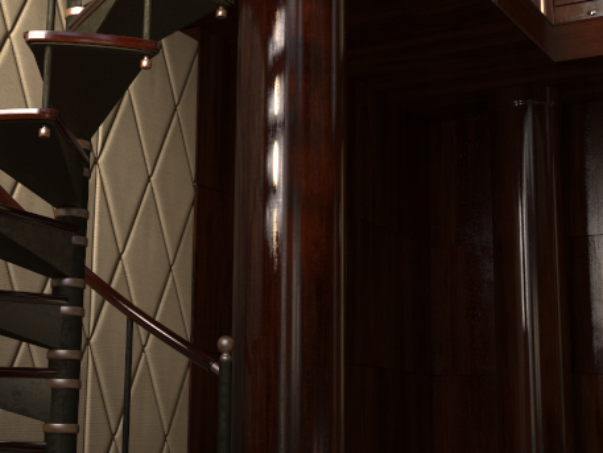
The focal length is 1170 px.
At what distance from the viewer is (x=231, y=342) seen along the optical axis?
3.01 metres

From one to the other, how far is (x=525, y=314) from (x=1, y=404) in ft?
9.36

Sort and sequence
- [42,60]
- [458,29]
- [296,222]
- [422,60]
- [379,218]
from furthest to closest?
1. [379,218]
2. [422,60]
3. [458,29]
4. [296,222]
5. [42,60]

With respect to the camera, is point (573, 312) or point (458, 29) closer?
point (458, 29)

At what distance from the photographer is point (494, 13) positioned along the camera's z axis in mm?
4282

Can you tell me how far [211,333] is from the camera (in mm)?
4302

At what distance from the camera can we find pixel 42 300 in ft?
8.74

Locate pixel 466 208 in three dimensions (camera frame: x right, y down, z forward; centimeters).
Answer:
(78, -9, 560)

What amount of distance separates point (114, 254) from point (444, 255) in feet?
7.26

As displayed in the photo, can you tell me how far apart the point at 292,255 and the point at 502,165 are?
2.31 meters

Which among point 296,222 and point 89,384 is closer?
point 296,222

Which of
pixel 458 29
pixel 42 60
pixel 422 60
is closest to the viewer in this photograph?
pixel 42 60

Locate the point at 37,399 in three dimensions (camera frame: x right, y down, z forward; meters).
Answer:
(-0.60, 0.40, 2.66)

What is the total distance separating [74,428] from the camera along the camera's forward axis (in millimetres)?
2663

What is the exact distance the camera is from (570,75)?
5.01 metres

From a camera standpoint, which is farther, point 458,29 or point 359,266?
point 359,266

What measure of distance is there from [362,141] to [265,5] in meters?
1.89

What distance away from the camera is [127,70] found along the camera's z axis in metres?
2.52

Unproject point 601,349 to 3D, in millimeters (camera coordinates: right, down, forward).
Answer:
(1294, 530, 5214)

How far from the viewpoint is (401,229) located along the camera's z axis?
5.35 m

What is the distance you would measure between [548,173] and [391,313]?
0.90 m

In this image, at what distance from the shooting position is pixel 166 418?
4023 mm

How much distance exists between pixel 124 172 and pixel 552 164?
2.07 m
